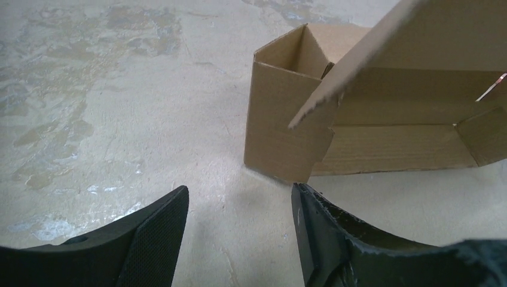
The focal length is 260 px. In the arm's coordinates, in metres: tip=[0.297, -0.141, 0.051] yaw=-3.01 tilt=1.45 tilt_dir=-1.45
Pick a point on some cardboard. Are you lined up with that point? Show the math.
Cardboard: at (391, 116)
Spot straight below the gripper: (237, 212)
Offset right in the picture ≈ 0.121 m
Offset up in the picture ≈ 0.076 m
Picture right, in the arm's axes = (cos(yaw), sin(yaw)) = (cos(-3.01), sin(-3.01)) = (-0.991, -0.131)
Picture up, in the arm's axes = (-sin(yaw), cos(yaw)) = (0.131, -0.991)
Move = offset right * picture right + offset up * picture up = 0.121 * (-0.991, -0.131) + 0.076 * (0.131, -0.991) = (-0.110, -0.091) m
New position = tip + move = (0.297, -0.141) + (-0.110, -0.091) = (0.187, -0.232) m
Distance to move = sqrt((-0.110)^2 + (-0.091)^2) = 0.143 m
Lined up (within 0.02 m)? 0.143 >= 0.02, so no
